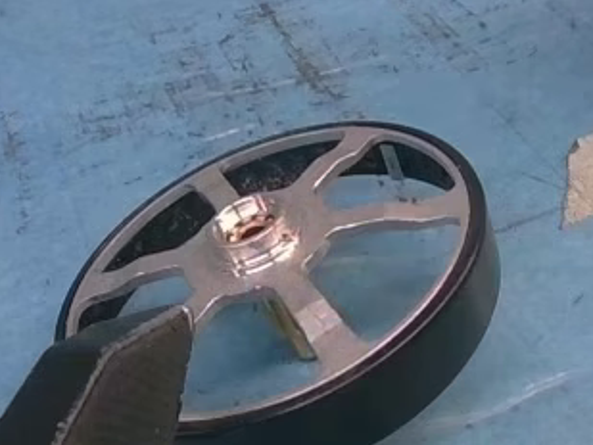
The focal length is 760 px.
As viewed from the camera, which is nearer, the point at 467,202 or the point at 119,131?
the point at 467,202

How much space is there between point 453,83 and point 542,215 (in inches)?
2.19

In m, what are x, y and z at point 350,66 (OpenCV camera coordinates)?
(0.016, -0.046, 0.226)

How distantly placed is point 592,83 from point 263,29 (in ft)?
0.332

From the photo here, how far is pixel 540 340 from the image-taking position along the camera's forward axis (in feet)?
0.499

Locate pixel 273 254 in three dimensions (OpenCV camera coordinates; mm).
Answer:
(-4, 6, 136)

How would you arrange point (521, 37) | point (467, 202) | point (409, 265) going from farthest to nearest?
point (521, 37)
point (409, 265)
point (467, 202)

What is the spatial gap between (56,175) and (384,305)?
97mm

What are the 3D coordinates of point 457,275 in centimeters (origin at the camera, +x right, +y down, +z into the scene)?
(2.6, 0.8, 11.9)

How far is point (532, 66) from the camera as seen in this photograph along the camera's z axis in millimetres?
217

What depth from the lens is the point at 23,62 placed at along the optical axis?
0.795 feet

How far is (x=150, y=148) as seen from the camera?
0.684 ft

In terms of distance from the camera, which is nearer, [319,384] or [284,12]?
[319,384]

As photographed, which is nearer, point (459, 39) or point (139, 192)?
point (139, 192)

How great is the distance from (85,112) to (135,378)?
0.496 ft

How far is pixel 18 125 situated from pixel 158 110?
0.128 ft

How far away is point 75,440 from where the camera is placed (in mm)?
69

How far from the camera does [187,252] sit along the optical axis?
0.148 m

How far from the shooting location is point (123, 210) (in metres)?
0.193

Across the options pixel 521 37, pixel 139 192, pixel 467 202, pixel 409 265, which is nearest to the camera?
pixel 467 202

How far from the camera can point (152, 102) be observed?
0.223 metres

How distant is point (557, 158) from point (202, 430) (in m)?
0.121

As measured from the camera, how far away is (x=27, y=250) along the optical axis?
187 mm
